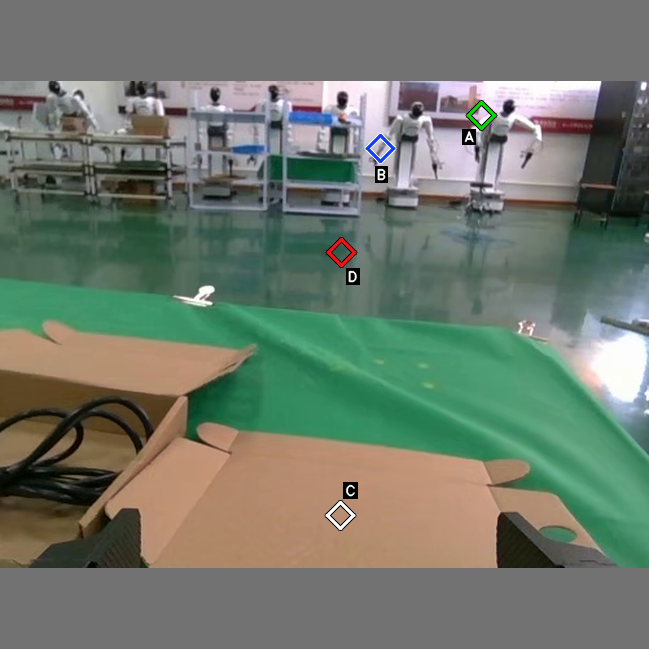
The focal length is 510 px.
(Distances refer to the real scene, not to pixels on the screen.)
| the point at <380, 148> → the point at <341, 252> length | 1.82 metres |
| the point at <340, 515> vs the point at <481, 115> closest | The point at <340, 515> |
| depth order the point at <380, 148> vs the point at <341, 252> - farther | The point at <380, 148> |
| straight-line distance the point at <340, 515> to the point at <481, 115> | 5.98 metres |
